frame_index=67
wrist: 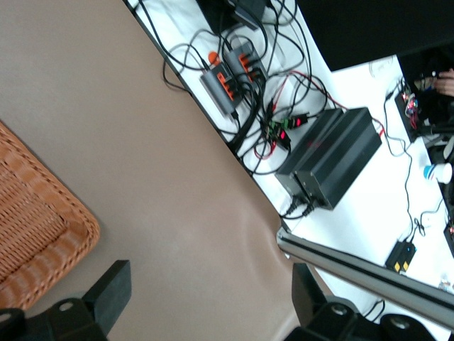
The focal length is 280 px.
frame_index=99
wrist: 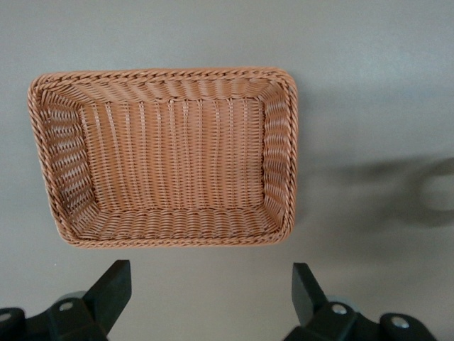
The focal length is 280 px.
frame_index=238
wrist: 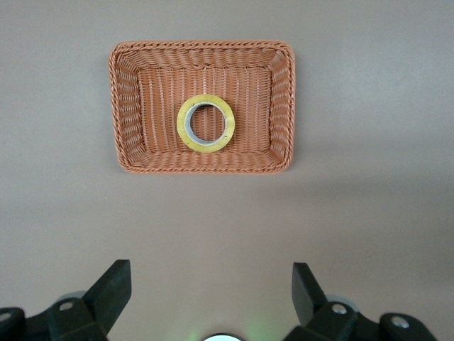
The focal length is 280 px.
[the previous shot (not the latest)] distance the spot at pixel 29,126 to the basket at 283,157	0.384 m
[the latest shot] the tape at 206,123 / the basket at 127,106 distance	0.159 m
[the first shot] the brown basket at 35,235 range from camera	0.414 m
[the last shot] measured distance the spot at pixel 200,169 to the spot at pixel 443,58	0.540 m
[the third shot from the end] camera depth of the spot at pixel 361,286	0.455 m
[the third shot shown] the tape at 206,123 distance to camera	0.582 m
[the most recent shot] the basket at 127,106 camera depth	0.547 m
